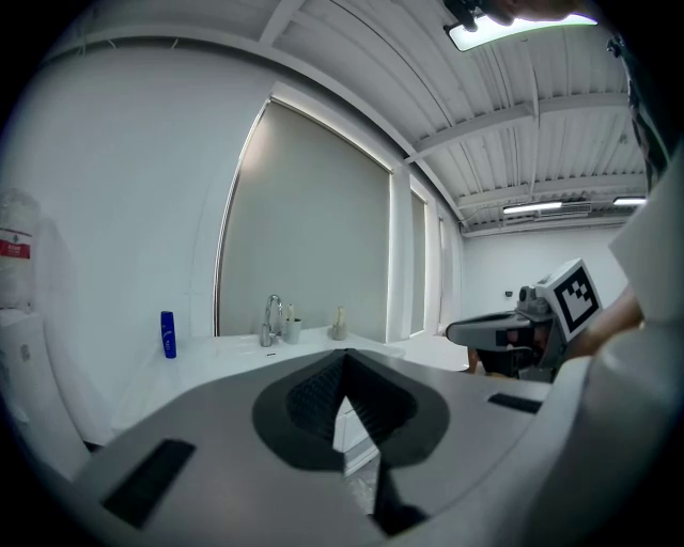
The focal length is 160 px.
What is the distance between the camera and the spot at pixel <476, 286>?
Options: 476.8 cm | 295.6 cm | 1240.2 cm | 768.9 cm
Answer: 295.6 cm
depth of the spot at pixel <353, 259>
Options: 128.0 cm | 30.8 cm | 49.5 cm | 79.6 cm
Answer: 128.0 cm
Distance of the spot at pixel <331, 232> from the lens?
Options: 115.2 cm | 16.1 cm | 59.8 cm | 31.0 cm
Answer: 115.2 cm
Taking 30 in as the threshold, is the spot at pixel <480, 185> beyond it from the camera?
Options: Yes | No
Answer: Yes
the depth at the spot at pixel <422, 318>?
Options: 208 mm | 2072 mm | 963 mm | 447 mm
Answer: 2072 mm
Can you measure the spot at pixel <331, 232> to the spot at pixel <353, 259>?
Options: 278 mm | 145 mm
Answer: 278 mm
